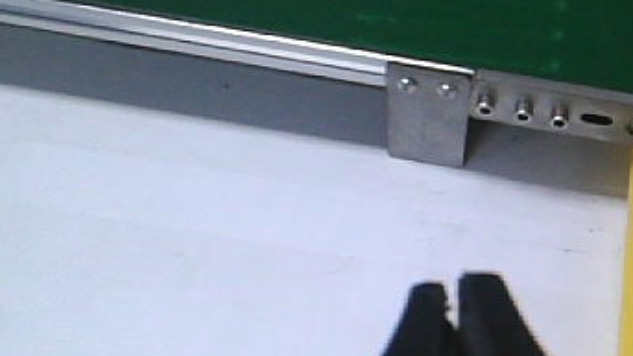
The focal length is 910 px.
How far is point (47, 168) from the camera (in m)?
0.391
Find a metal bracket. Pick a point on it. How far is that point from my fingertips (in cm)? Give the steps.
Where the fingertips would meet: pixel (471, 351), depth ≈ 11.7 cm
Metal bracket: pixel (427, 94), depth ≈ 35.3 cm
Ahead = object depth - fingertip depth = 35.3 - 11.7 = 23.6 cm
Right of the fingertips ≈ -1.1 cm
Down from the fingertips ≈ -3.5 cm
Distance = sqrt(ahead^2 + right^2 + down^2) = sqrt(23.6^2 + (-1.1)^2 + (-3.5)^2) = 23.9 cm
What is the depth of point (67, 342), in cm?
35.0
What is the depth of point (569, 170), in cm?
40.0
